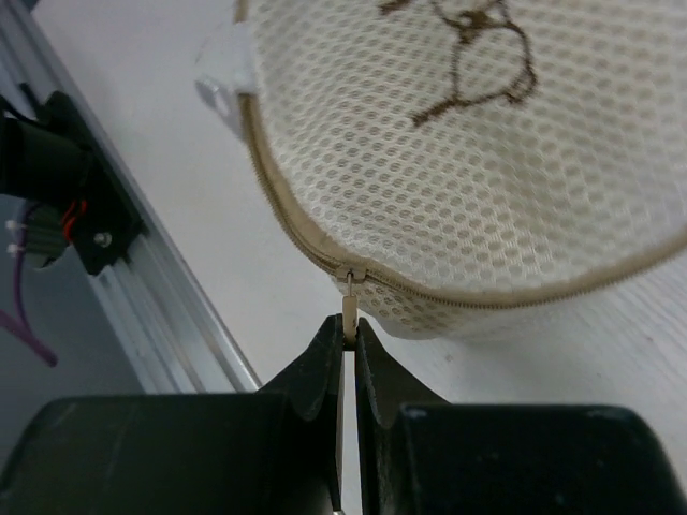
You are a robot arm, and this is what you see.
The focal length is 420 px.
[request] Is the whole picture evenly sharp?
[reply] No, parts of it are blurry
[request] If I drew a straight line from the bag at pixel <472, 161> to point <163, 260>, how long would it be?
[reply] 298 millimetres
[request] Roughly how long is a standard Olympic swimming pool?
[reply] 50 metres
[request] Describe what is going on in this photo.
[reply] Two dark gripper fingers are pinching the pull tab of a zipper on a cream, textured fabric item with brown stitching on it. The item is on or above a white surface. On the left are a metal rail and a dark mounted device with some wires.
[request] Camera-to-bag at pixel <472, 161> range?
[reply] 117 millimetres
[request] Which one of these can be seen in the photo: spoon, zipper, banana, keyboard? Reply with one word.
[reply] Zipper
